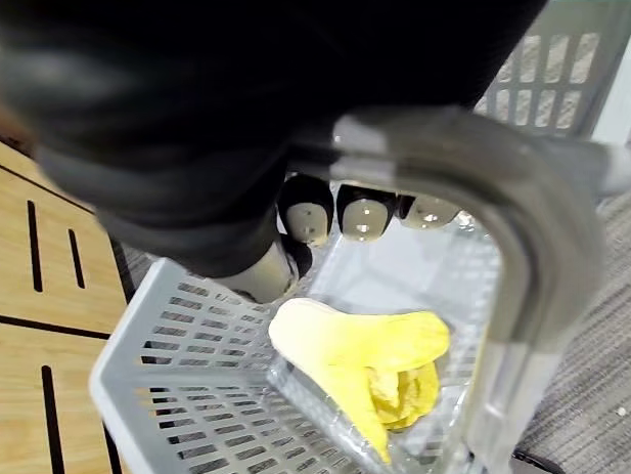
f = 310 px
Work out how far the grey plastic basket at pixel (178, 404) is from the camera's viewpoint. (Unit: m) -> 0.254 m
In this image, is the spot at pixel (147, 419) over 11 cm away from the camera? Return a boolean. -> True
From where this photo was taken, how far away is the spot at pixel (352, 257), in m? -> 0.377 m
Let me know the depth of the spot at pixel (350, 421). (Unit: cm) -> 30.6 cm
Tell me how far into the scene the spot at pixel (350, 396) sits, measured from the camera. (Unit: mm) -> 290 mm
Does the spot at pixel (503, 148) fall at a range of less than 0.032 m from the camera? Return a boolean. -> False
